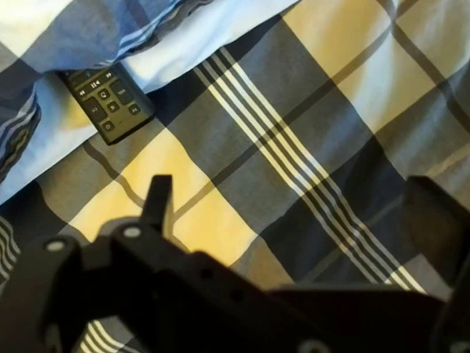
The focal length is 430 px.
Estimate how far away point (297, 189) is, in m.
0.442
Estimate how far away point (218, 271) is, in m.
0.092
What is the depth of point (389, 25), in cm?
39.4
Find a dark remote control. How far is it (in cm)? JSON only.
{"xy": [114, 102], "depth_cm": 34.9}
